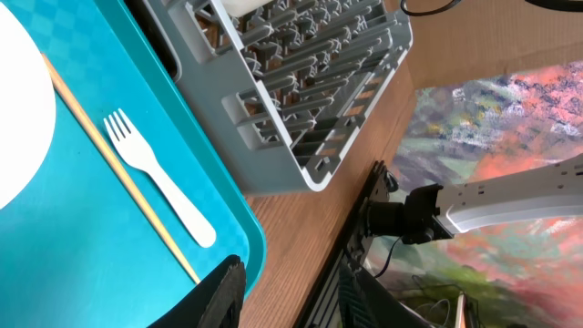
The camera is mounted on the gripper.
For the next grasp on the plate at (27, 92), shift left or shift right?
Left
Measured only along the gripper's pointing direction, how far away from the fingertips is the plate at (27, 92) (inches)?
Approx. 5.3 inches
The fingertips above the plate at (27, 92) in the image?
No
